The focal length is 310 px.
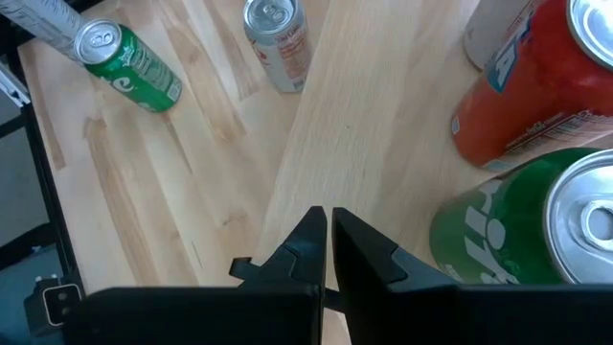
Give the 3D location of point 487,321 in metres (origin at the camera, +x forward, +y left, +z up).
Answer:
(0.036, -0.022, -0.018)

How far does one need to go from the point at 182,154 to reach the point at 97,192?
12.9cm

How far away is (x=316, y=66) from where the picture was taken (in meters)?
0.257

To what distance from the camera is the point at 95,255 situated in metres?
0.399

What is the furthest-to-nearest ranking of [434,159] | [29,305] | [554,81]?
[29,305] → [434,159] → [554,81]

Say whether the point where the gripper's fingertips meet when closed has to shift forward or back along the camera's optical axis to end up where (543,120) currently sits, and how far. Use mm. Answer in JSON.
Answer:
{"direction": "forward", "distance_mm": 29}

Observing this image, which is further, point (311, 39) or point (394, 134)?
point (311, 39)

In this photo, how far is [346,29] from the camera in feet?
0.856

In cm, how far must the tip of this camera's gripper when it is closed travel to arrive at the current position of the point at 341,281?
2.3

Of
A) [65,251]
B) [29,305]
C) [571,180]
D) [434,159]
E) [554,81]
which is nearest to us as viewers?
[571,180]

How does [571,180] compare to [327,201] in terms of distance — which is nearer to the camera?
[571,180]

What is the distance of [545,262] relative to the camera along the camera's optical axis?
0.098 m

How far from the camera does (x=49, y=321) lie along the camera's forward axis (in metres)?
0.333

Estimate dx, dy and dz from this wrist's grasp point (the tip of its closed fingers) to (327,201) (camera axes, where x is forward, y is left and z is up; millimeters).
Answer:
(121, -6, -5)

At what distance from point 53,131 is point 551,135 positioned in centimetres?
57.5

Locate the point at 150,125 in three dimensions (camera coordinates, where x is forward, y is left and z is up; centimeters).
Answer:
(43.3, 21.5, 6.1)

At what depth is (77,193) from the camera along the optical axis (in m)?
0.424

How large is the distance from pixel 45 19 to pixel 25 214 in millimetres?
275

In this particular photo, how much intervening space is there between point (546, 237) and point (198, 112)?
41.0cm

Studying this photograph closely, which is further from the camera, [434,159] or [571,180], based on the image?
[434,159]

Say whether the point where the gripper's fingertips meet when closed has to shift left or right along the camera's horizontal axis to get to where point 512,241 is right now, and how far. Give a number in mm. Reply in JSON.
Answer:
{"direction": "right", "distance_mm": 63}

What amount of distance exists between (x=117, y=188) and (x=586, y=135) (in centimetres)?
47.2

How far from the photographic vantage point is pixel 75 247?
405mm

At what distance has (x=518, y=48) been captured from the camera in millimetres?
133

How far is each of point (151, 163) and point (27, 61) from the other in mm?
293

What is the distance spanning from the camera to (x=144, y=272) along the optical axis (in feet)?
1.264

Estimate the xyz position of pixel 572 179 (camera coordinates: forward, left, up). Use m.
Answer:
(0.100, -0.087, -0.003)
